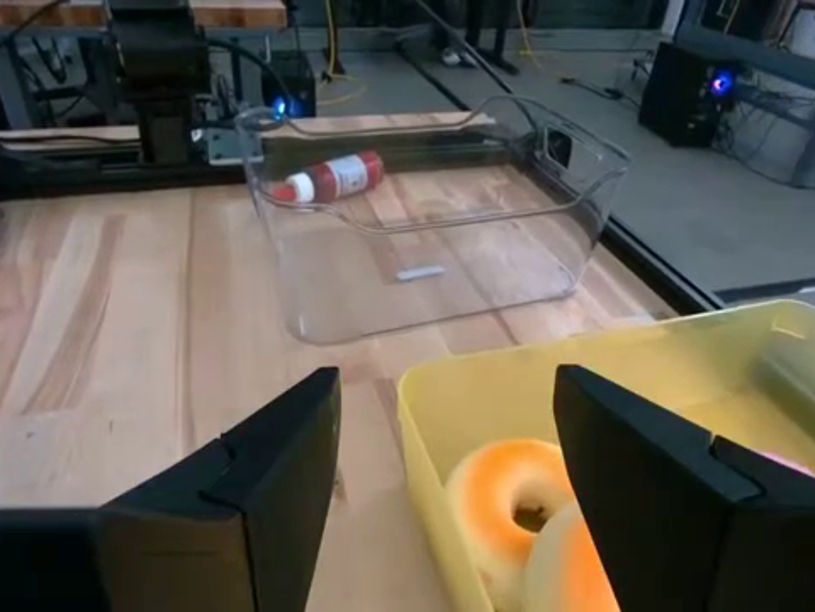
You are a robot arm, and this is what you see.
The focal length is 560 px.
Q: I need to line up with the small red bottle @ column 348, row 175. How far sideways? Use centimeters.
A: 7 cm to the left to line up with the small red bottle @ column 348, row 175.
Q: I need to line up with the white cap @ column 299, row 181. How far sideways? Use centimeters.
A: 11 cm to the left to line up with the white cap @ column 299, row 181.
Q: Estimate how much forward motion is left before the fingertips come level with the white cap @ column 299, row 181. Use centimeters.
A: Around 41 cm forward.
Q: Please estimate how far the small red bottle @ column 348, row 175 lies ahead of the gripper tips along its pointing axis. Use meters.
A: Looks like 0.44 m.
